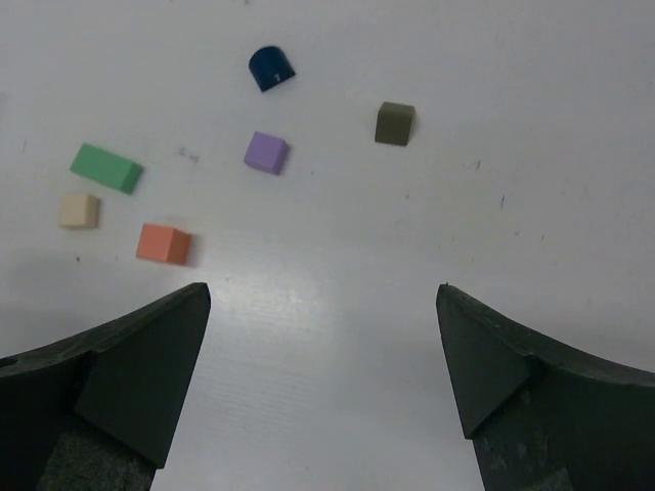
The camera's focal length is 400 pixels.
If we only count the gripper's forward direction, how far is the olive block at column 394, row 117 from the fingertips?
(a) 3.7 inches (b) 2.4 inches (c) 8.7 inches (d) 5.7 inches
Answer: c
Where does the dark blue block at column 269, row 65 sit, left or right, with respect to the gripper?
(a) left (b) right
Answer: a
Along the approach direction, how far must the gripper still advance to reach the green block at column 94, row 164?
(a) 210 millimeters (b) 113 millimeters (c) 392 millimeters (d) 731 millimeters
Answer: a
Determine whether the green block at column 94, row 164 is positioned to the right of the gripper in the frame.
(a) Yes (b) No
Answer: b
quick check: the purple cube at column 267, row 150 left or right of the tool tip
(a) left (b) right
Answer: a
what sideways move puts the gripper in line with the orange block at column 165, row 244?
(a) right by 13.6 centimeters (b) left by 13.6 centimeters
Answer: b
